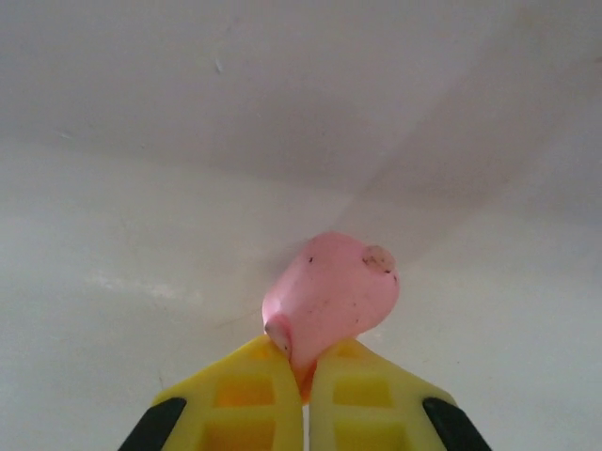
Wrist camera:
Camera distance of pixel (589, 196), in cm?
10.3 centimeters
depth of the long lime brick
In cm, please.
not found
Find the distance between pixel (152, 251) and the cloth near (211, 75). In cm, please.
not in this picture
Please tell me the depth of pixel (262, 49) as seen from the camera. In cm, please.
9.3 centimeters
